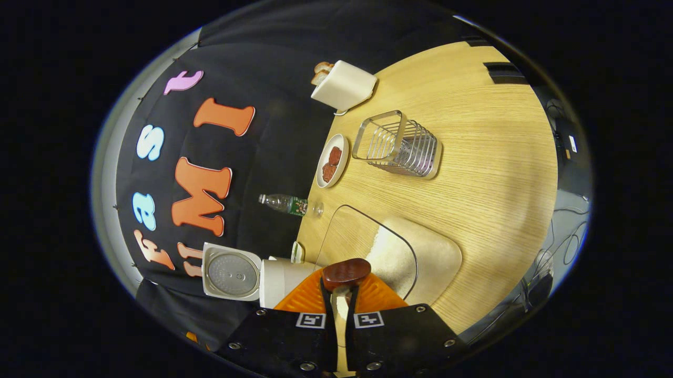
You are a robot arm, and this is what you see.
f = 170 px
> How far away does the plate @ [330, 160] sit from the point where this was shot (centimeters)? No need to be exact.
56 cm
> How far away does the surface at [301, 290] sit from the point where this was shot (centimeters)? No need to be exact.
10 cm
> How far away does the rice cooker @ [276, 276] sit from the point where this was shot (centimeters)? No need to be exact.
27 cm
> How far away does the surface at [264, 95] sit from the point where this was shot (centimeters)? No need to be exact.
60 cm
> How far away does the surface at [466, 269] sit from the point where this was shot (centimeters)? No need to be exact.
13 cm
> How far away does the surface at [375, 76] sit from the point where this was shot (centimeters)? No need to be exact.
39 cm
